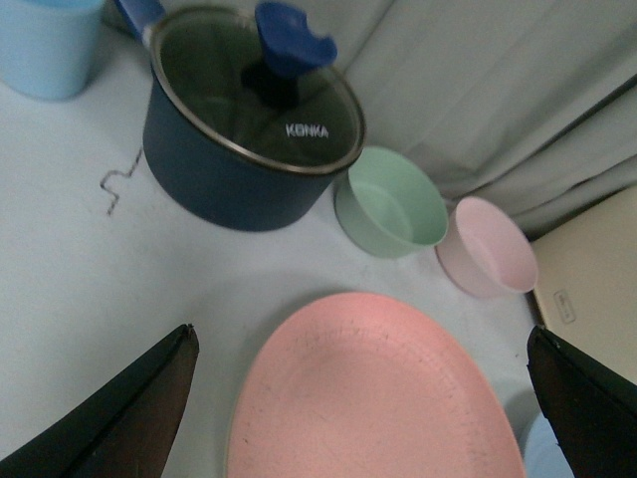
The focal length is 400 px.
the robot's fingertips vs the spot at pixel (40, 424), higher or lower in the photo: higher
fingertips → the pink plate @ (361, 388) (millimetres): 206
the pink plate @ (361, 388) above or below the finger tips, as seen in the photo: below
